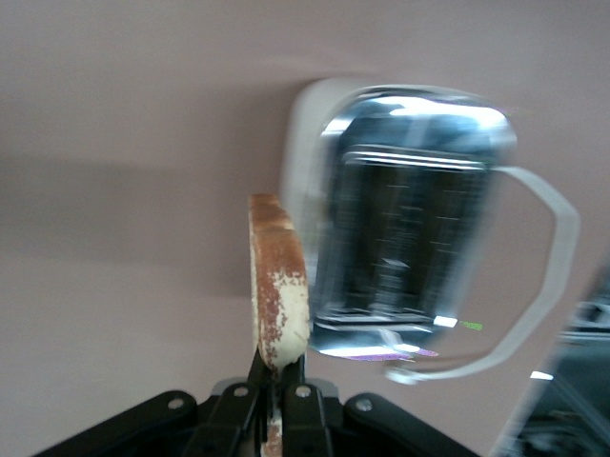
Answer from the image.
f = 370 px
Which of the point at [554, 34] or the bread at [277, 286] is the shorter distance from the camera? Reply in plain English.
That would be the bread at [277, 286].
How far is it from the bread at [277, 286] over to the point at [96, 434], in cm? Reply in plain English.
Roughly 6.4 cm.
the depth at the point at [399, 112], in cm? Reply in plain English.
Maybe 26.8 cm.
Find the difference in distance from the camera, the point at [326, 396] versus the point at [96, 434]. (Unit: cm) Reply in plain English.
Just about 2.7 cm.
